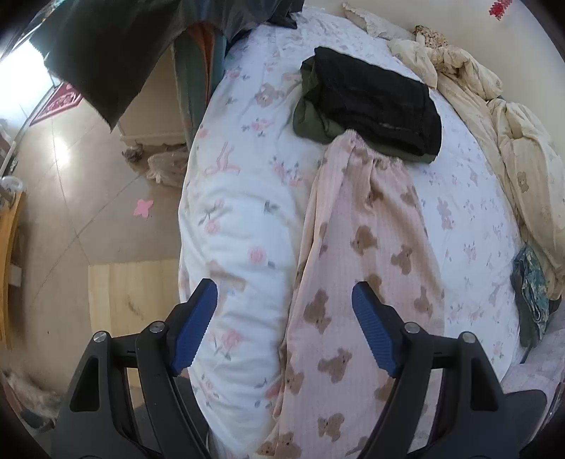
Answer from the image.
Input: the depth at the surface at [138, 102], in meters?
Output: approx. 0.465 meters
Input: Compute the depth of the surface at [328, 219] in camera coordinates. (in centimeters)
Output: approx. 25.5 centimeters
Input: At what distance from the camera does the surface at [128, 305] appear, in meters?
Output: approx. 0.460 meters
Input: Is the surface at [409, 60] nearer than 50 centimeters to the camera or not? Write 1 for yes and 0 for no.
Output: 0
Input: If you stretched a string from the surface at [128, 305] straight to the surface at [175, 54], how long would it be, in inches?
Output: approx. 23.6 inches
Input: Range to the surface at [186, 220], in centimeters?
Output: approx. 26.8 centimeters
